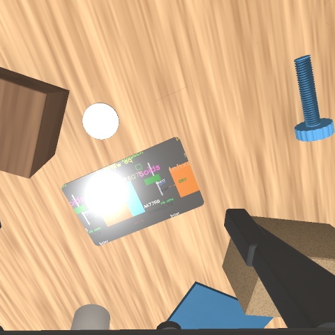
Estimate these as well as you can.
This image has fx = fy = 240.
Looking through the wrist camera, the vertical separation between the gripper's forward line and the tile at x=214, y=310 is 12.6 cm down.
To bring the fingertips to the coin at x=100, y=120, the gripper must move 1.2 cm to the left, 3.2 cm up and 5.9 cm forward.
My fingers reach the bolt at x=310, y=105 once I move 10.9 cm to the right, 4.2 cm up and 5.1 cm forward.
